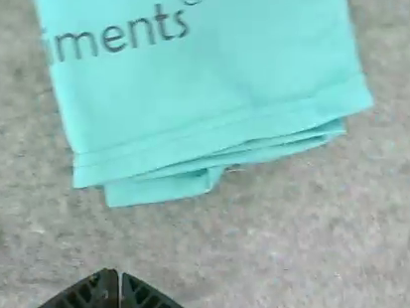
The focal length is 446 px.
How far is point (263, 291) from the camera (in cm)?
26.9
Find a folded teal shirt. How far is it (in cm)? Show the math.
Position in the image: (201, 82)
Endpoints: (56, 96), (353, 33)
Size in pixels = √((353 - 56)² + (96 - 33)²) = 304 px
Physical size ≈ 14.9 cm
Distance from the camera = focal length · physical size / size in pixels = 446 · 14.9 / 304 = 21.9 cm
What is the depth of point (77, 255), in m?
0.259
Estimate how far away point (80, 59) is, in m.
0.219
